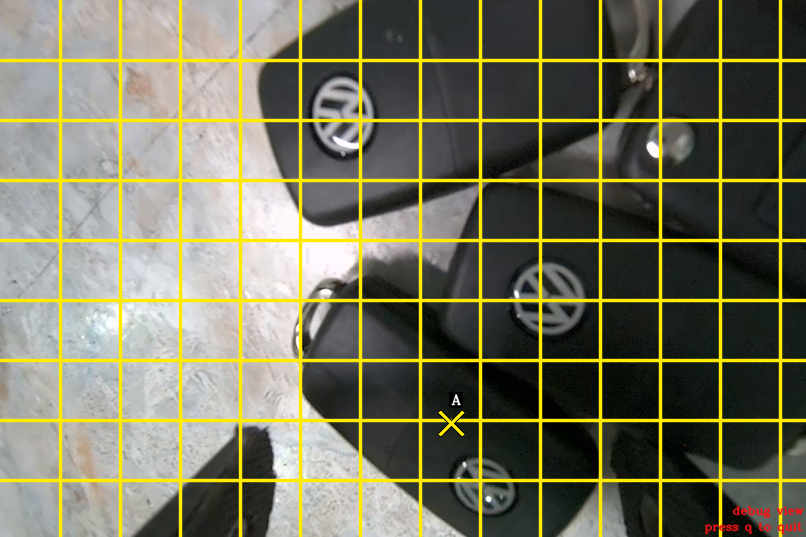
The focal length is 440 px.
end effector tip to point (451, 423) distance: 23 mm.
